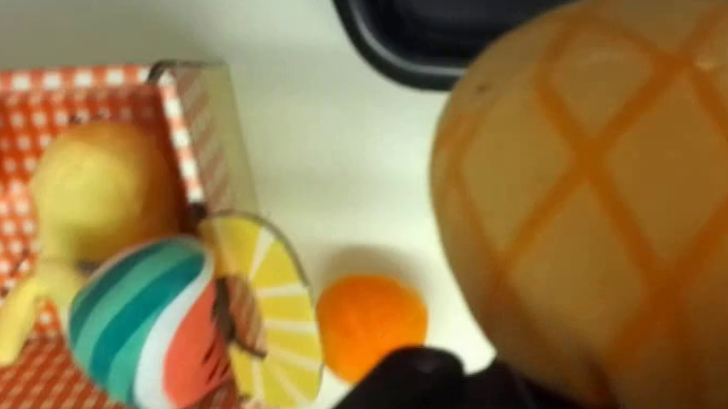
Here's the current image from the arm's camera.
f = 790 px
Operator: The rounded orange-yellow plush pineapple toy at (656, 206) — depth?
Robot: ~93 millimetres
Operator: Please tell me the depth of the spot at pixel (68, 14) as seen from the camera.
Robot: ~374 millimetres
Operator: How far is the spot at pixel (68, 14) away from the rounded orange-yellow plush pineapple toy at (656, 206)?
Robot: ~335 millimetres
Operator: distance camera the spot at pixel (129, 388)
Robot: ~301 millimetres
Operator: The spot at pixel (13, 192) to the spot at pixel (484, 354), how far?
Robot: ~241 millimetres
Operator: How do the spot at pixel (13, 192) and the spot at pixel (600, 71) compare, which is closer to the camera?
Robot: the spot at pixel (600, 71)
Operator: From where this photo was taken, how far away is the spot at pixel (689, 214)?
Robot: ~92 millimetres
